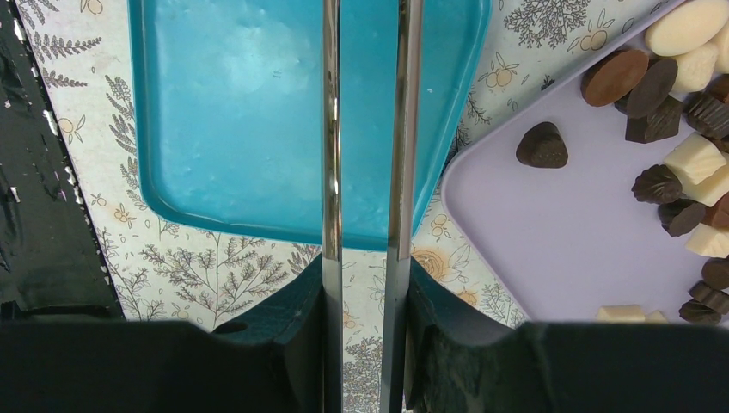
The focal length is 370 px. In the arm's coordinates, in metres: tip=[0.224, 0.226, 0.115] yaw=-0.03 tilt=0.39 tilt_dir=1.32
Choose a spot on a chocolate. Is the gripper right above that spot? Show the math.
Chocolate: pixel (540, 150)
Where the gripper would land: (352, 161)
Error right in the picture: about 0.118 m
Error up in the picture: about 0.009 m
Picture right, in the arm's axes = (cos(yaw), sin(yaw)) = (cos(-0.03), sin(-0.03)) = (1.000, -0.030)
Picture up, in the arm's axes = (-sin(yaw), cos(yaw)) = (0.030, 1.000)
Move = error right * picture right + error up * picture up = 0.118 * (1.000, -0.030) + 0.009 * (0.030, 1.000) = (0.118, 0.005) m
New position = tip + move = (0.224, 0.226) + (0.118, 0.005) = (0.342, 0.231) m
Length of the move = sqrt(0.118^2 + 0.005^2) = 0.118 m
Lined up (within 0.02 m)? 0.118 >= 0.02, so no
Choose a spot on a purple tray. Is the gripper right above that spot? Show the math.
Purple tray: pixel (578, 249)
Where the gripper would land: (352, 161)
Error right in the picture: about 0.179 m
Error up in the picture: about -0.083 m
Picture right, in the arm's axes = (cos(yaw), sin(yaw)) = (cos(-0.03), sin(-0.03)) = (1.000, -0.030)
Picture up, in the arm's axes = (-sin(yaw), cos(yaw)) = (0.030, 1.000)
Move = error right * picture right + error up * picture up = 0.179 * (1.000, -0.030) + (-0.083) * (0.030, 1.000) = (0.177, -0.088) m
New position = tip + move = (0.224, 0.226) + (0.177, -0.088) = (0.401, 0.138) m
Length of the move = sqrt(0.177^2 + (-0.088)^2) = 0.198 m
Lined up (within 0.02 m)? 0.198 >= 0.02, so no
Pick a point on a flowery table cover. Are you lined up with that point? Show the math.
Flowery table cover: pixel (193, 274)
Where the gripper would land: (352, 161)
Error right in the picture: about -0.123 m
Error up in the picture: about -0.087 m
Picture right, in the arm's axes = (cos(yaw), sin(yaw)) = (cos(-0.03), sin(-0.03)) = (1.000, -0.030)
Picture up, in the arm's axes = (-sin(yaw), cos(yaw)) = (0.030, 1.000)
Move = error right * picture right + error up * picture up = -0.123 * (1.000, -0.030) + (-0.087) * (0.030, 1.000) = (-0.126, -0.083) m
New position = tip + move = (0.224, 0.226) + (-0.126, -0.083) = (0.098, 0.143) m
Length of the move = sqrt((-0.126)^2 + (-0.083)^2) = 0.151 m
Lined up (within 0.02 m)? 0.151 >= 0.02, so no
